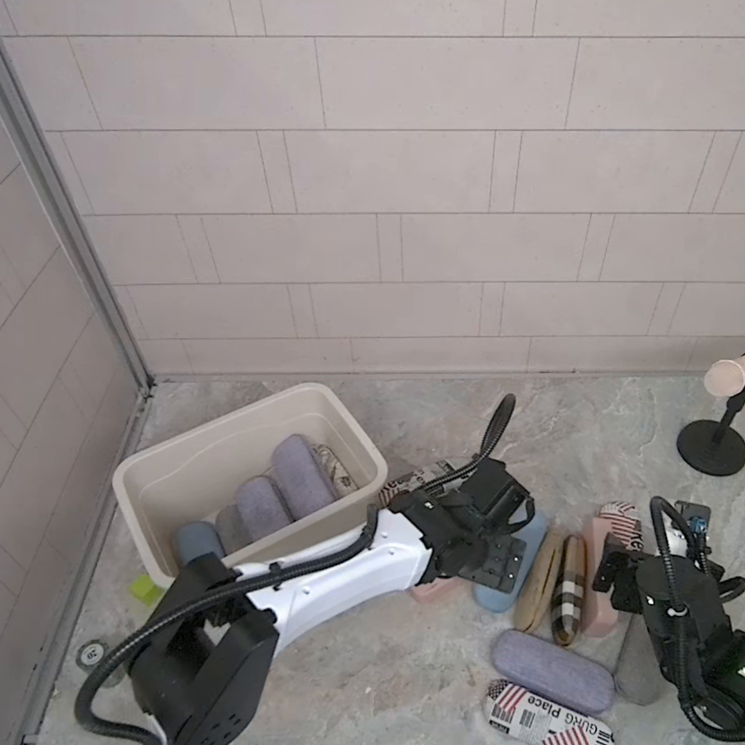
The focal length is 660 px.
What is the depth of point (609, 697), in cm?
83.6
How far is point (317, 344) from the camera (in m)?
1.20
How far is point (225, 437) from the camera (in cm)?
92.5
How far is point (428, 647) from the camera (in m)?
0.90
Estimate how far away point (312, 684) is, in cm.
86.5
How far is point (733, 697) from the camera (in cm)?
57.4
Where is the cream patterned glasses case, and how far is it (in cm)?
(338, 480), 99.2 cm
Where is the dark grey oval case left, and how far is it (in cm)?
(232, 530), 97.5 cm
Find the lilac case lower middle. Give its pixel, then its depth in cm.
(264, 511), 94.5 cm
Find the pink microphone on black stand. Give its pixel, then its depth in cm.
(718, 449), 110.2 cm
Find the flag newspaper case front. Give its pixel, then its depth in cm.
(578, 740), 79.2 cm
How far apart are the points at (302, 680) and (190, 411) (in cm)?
53.4
